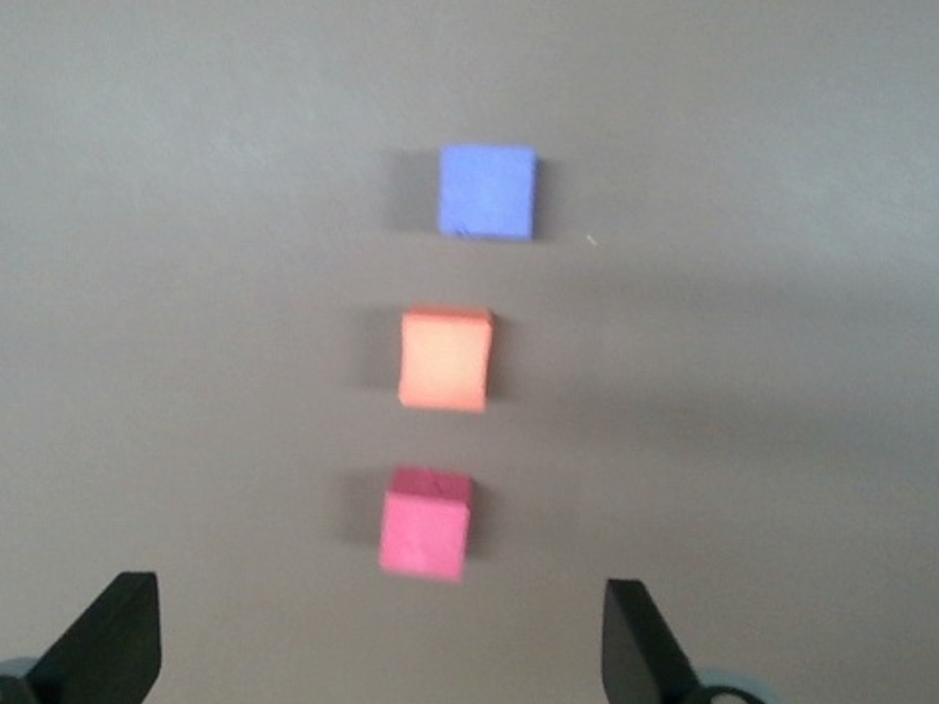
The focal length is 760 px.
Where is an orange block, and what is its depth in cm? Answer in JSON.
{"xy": [448, 358], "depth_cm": 53.4}
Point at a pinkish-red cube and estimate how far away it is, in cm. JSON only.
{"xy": [428, 526], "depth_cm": 55.0}
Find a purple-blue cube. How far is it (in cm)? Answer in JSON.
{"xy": [488, 193], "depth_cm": 50.4}
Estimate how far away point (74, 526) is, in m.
0.630
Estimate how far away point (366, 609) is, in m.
0.627
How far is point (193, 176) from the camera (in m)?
0.572
